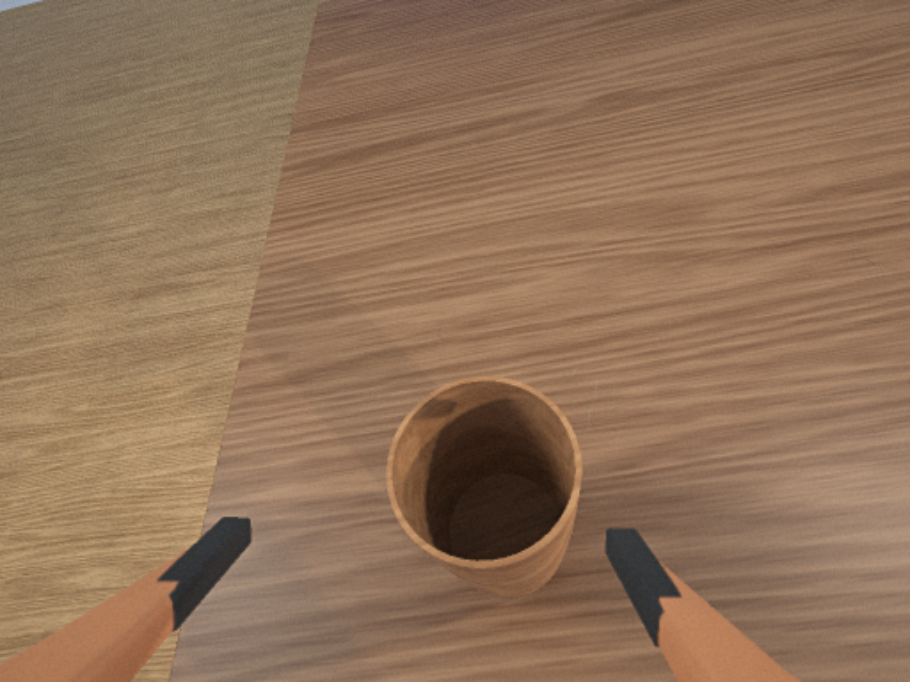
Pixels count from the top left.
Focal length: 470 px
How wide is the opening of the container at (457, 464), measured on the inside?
roughly 7.1 centimeters
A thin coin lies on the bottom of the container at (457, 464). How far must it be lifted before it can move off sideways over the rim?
roughly 11.1 centimeters
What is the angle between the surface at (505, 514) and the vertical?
roughly 90 degrees
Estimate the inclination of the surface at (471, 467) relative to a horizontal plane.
roughly 87 degrees
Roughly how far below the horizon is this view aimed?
roughly 54 degrees
